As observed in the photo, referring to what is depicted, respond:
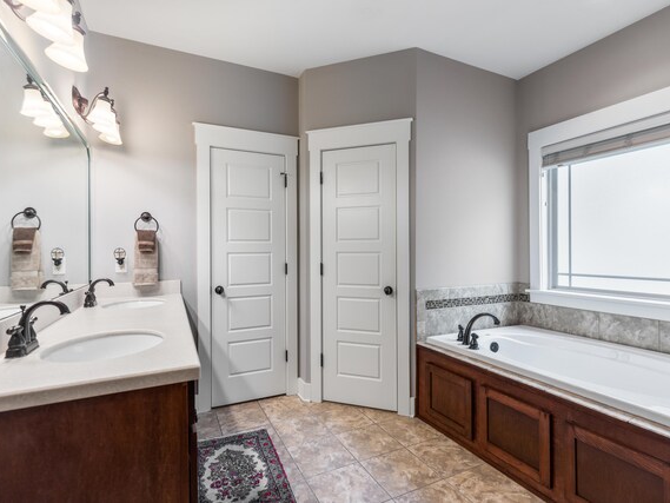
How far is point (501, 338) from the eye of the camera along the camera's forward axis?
8.67ft

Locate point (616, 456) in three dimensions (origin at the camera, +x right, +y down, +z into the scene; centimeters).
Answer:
(118, 86, 146)

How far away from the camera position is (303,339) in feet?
9.60

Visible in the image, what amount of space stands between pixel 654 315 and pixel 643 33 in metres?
1.81

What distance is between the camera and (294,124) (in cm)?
298

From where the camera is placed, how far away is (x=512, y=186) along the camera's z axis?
3.04 metres

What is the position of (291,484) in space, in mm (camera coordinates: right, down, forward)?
(-229, 1225, 1815)

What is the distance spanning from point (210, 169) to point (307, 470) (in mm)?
2148

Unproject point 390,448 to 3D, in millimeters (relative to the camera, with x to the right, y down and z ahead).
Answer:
(346, 1232, 2169)

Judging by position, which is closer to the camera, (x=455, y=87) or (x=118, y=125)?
(x=118, y=125)

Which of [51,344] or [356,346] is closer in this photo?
[51,344]

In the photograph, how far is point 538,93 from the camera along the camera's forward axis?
2898mm

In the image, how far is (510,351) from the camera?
262cm

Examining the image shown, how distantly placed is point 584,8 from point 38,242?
10.8 feet

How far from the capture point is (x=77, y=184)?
79.2 inches

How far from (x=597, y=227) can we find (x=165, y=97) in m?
3.41

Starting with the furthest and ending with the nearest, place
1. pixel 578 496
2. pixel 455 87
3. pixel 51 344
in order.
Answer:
pixel 455 87, pixel 578 496, pixel 51 344

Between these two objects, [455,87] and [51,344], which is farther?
[455,87]

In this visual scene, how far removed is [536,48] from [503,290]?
1.89 m

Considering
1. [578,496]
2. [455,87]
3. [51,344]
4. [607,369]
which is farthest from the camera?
[455,87]

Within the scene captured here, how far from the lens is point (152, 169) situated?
2504mm

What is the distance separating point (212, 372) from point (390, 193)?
195 cm

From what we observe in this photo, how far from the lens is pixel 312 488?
5.87ft
